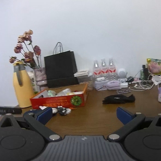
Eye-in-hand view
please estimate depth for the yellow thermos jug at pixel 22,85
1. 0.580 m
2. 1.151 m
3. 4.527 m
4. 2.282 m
1

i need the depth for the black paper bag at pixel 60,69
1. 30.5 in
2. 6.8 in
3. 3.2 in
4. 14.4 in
1

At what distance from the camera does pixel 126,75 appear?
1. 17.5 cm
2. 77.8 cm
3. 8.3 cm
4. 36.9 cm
2

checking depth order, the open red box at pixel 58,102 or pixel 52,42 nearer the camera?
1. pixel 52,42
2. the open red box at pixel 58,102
2

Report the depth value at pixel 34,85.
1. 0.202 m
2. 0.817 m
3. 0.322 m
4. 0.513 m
2

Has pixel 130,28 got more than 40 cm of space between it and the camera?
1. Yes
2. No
1

